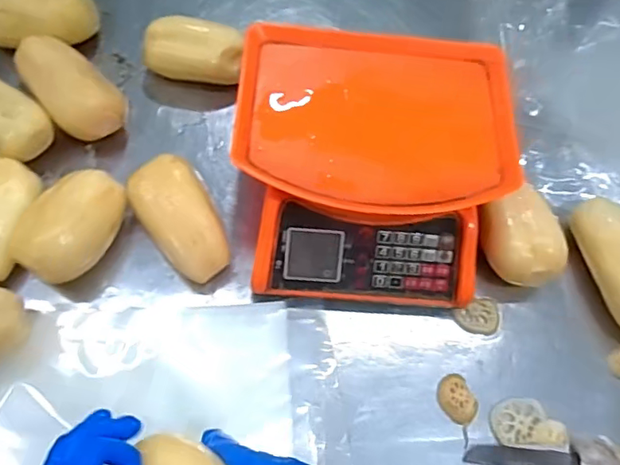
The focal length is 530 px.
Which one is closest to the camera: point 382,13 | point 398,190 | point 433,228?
point 398,190

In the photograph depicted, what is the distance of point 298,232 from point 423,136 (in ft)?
0.544

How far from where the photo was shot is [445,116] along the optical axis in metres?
0.566

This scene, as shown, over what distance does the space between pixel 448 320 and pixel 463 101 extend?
24.0 cm

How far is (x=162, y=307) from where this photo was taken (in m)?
0.553

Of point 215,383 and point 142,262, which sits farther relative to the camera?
point 142,262

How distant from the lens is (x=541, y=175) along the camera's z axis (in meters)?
0.669

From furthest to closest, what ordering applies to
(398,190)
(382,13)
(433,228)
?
1. (382,13)
2. (433,228)
3. (398,190)

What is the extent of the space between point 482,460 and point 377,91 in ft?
1.294

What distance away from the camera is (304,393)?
533mm

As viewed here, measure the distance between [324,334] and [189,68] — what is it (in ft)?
1.197

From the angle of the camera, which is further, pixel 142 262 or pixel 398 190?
pixel 142 262

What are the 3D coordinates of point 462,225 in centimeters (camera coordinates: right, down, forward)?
(15.7, -0.7, 54.9)

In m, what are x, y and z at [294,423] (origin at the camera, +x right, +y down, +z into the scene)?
(-0.015, 0.186, 0.517)

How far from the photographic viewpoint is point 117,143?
2.139 feet

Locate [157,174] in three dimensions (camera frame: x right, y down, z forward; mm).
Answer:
(-163, -62, 569)

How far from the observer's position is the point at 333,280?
22.06 inches

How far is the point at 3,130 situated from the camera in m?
0.579

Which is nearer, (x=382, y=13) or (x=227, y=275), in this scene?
(x=227, y=275)

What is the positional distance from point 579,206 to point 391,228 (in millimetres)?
242

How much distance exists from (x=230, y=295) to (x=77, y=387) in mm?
174

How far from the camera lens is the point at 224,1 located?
797mm

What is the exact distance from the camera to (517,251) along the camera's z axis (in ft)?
1.854
